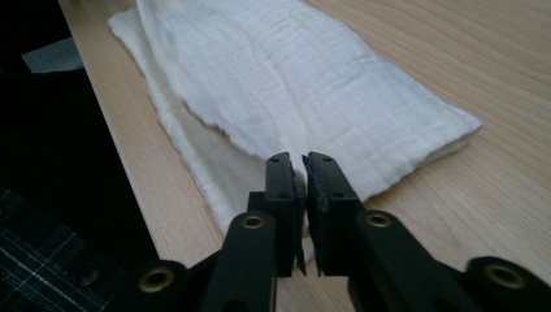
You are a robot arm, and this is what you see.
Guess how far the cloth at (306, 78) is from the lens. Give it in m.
0.184
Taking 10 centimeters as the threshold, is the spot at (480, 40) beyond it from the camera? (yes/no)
Yes
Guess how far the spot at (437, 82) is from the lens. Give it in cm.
17.7
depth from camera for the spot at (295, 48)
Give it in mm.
200
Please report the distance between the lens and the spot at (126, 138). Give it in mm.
185
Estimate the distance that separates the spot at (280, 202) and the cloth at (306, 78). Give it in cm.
12.7
